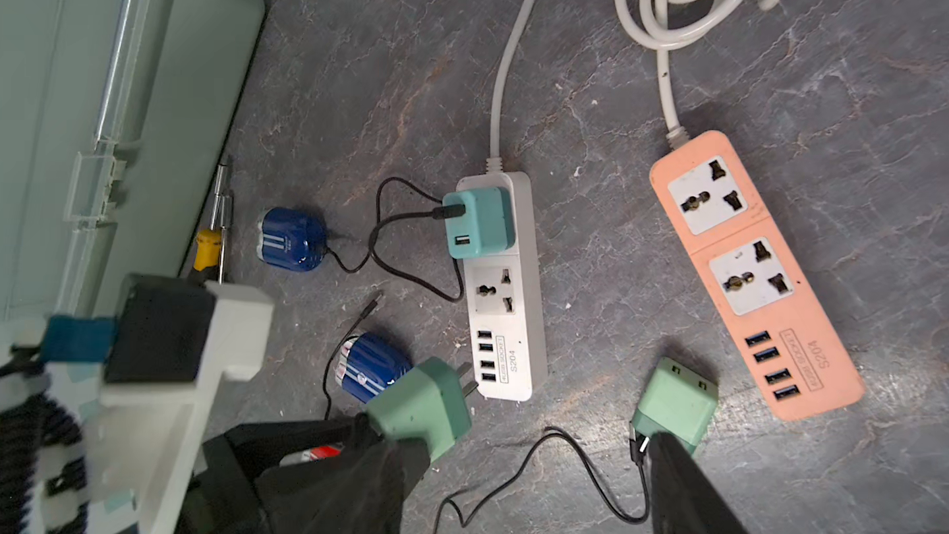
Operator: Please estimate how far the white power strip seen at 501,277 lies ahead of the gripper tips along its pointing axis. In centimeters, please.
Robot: 21.7
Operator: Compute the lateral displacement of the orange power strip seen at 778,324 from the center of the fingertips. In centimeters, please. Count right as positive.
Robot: 14.6
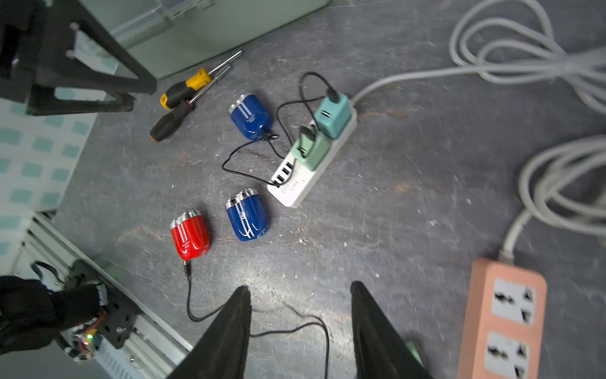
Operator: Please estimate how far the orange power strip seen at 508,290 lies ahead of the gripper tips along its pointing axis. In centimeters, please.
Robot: 8.6
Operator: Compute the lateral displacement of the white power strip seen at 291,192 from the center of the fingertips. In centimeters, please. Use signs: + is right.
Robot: -1.1
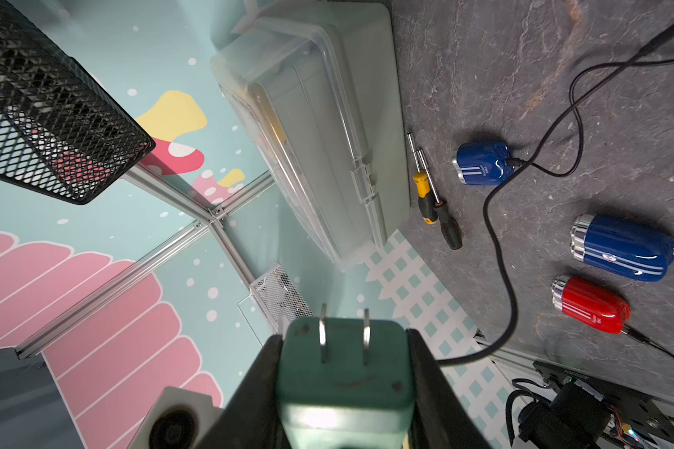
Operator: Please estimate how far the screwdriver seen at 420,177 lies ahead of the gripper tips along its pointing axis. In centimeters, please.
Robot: 38.1
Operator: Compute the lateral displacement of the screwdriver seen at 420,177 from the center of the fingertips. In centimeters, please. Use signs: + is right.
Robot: 14.0
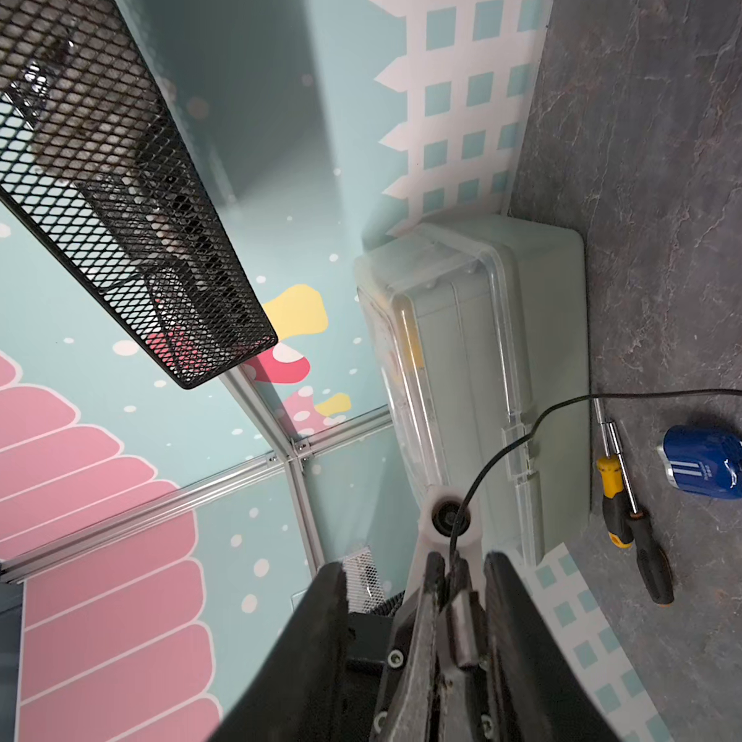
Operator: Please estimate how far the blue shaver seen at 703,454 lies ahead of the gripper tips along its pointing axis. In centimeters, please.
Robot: 21.1
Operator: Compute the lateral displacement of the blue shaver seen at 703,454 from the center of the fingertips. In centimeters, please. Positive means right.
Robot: 23.7
